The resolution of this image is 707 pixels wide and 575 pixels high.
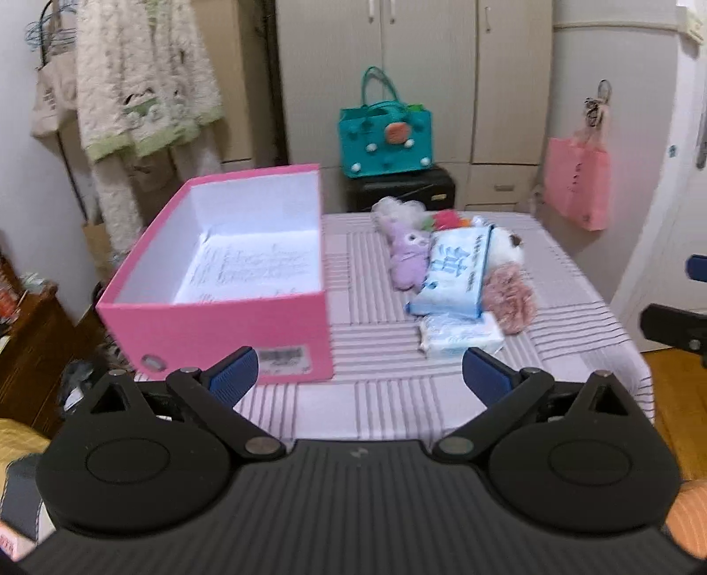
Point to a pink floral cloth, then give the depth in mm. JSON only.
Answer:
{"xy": [508, 296], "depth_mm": 334}

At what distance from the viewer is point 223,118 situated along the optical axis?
1108 mm

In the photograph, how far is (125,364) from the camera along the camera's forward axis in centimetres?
100.6

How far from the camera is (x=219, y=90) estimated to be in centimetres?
102.8

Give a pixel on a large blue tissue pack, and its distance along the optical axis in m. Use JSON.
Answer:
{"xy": [455, 276], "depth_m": 0.342}

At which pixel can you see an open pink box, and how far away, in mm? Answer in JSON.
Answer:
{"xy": [212, 327], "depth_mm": 237}

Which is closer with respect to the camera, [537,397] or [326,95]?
[537,397]

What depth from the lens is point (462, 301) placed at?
32.0 centimetres

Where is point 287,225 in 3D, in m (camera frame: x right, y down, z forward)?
(-0.108, -0.075, 0.499)

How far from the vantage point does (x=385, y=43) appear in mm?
912

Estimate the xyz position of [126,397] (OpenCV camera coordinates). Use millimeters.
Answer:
(-62, 33, 68)

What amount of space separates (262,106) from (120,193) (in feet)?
2.313

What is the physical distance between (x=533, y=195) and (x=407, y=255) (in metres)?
1.131

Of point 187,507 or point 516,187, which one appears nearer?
point 187,507

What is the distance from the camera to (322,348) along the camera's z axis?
0.867ft

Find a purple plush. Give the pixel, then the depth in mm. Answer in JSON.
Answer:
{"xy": [408, 256], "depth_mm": 399}

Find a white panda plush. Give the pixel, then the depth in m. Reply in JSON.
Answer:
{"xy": [506, 245], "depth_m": 0.369}

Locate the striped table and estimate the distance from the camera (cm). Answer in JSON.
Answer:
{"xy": [375, 398], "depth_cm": 28.1}

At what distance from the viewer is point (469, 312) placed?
0.317 meters

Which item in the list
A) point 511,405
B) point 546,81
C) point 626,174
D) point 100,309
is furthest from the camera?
point 546,81

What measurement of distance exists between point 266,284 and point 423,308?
196 millimetres

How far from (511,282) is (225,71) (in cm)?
119.7

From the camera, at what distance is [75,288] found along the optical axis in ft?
3.478
